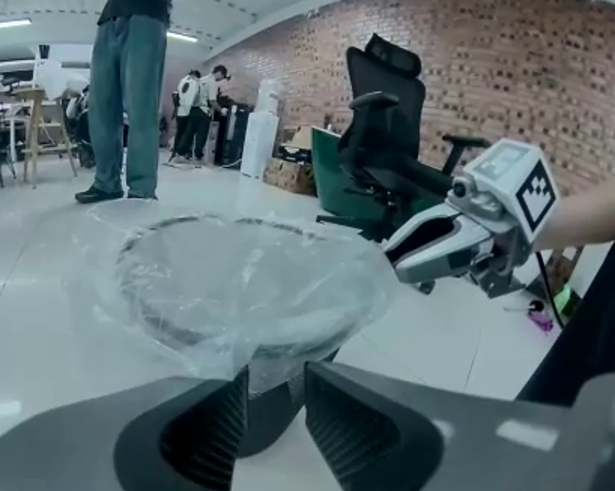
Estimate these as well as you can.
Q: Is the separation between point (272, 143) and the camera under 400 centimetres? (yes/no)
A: Yes.
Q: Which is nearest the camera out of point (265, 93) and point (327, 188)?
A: Point (327, 188).
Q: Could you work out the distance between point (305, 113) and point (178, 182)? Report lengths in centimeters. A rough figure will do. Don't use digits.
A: One hundred seventy-eight centimetres.
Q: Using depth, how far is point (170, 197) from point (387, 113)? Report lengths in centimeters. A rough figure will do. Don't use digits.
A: One hundred thirty-four centimetres.
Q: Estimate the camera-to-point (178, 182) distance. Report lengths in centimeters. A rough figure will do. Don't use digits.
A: One hundred seventy-four centimetres.
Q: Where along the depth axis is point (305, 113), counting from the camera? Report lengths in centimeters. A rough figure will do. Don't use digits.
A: Two hundred sixty-two centimetres.
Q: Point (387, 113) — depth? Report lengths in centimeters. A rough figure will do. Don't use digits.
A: One hundred five centimetres.
